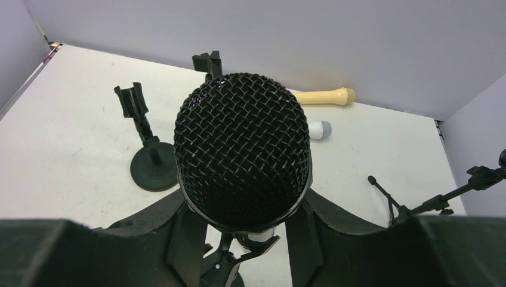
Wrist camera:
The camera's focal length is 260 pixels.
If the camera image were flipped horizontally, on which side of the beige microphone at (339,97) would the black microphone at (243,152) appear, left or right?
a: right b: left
a

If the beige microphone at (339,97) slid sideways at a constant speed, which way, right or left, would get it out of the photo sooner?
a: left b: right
b

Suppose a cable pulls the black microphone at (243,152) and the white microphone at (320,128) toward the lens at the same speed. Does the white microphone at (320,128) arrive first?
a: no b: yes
a

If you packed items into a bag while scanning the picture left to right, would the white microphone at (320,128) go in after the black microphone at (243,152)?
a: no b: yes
b

